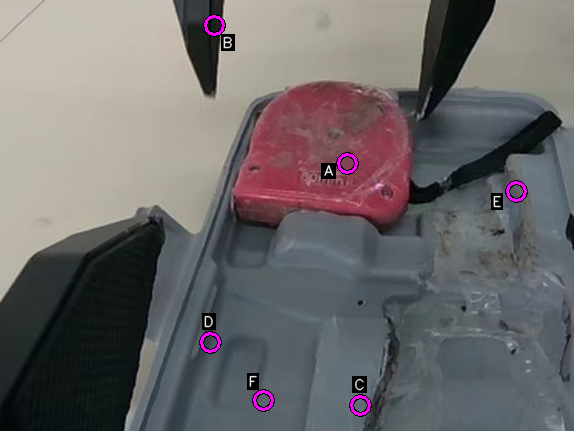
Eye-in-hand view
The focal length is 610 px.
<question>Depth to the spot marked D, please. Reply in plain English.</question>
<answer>184 millimeters, roughly.</answer>
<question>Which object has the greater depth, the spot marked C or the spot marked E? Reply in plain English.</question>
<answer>I think the spot marked E.</answer>
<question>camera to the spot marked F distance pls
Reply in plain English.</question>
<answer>Roughly 169 millimeters from the viewpoint.</answer>
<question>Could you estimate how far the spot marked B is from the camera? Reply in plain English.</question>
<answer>Looks like 195 millimeters.</answer>
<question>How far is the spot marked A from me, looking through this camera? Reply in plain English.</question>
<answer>The spot marked A sits about 208 millimeters away.</answer>
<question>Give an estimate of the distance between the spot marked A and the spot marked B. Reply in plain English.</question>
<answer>Close to 64 millimeters.</answer>
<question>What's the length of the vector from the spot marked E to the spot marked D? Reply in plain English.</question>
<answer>About 113 millimeters apart.</answer>
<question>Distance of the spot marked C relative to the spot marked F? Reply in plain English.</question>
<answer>approx 27 millimeters</answer>
